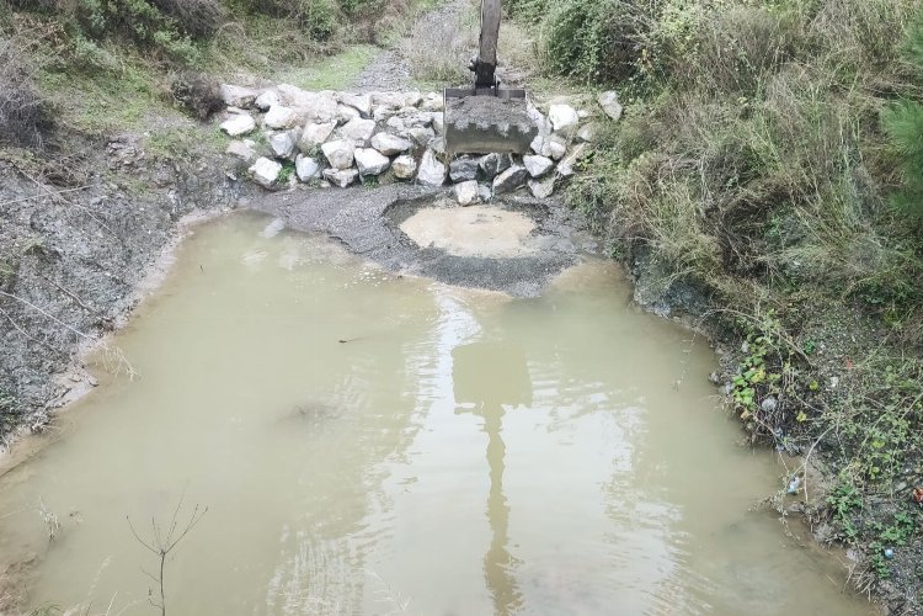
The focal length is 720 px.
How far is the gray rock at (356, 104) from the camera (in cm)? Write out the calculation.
Endpoints: (338, 99), (371, 102)
Real size ≈ 38.0 cm
Apparent size = √((371 - 338)² + (102 - 99)²) = 33 px
Distance from the camera = focal length · real size / apparent size = 720 · 38.0 / 33 = 829.1 cm
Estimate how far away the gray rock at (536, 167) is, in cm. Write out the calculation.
Endpoints: (523, 164), (554, 164)
Real size ≈ 31.8 cm
Apparent size = 554 - 523 = 31 px
Distance from the camera = focal length · real size / apparent size = 720 · 31.8 / 31 = 738.6 cm
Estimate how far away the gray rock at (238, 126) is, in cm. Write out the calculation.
Endpoints: (220, 128), (255, 122)
Real size ≈ 39.3 cm
Apparent size = √((255 - 220)² + (128 - 122)²) = 36 px
Distance from the camera = focal length · real size / apparent size = 720 · 39.3 / 36 = 786.0 cm
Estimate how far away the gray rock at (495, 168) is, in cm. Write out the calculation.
Endpoints: (478, 162), (512, 162)
Real size ≈ 35.6 cm
Apparent size = 512 - 478 = 34 px
Distance from the camera = focal length · real size / apparent size = 720 · 35.6 / 34 = 753.9 cm
